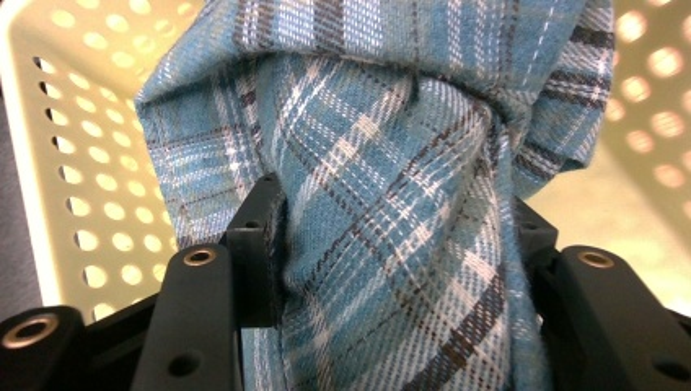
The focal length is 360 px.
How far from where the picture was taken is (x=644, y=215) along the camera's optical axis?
14.7cm

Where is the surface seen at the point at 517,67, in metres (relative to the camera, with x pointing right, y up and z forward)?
(0.038, 0.029, 0.078)

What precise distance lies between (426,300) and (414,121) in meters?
0.039

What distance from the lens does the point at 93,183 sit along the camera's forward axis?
0.148 meters

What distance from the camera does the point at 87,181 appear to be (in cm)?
14.5

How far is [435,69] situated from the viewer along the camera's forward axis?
0.078 metres

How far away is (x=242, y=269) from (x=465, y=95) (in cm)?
6.5

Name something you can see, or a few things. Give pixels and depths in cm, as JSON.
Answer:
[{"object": "fabric", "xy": [391, 245], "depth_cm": 7.3}]

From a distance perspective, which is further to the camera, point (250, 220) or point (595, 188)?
point (595, 188)

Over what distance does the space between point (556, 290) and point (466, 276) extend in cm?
1.9

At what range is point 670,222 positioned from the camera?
0.143 metres

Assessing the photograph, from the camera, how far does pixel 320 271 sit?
0.266ft

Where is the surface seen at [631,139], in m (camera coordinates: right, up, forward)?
(0.122, 0.024, 0.150)

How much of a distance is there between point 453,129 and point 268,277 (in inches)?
2.11

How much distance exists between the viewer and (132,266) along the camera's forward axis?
0.144 meters

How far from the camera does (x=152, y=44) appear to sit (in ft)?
0.612

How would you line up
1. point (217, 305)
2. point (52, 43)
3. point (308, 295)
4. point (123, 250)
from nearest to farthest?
point (217, 305) < point (308, 295) < point (123, 250) < point (52, 43)

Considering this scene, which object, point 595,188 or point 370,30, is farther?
point 595,188
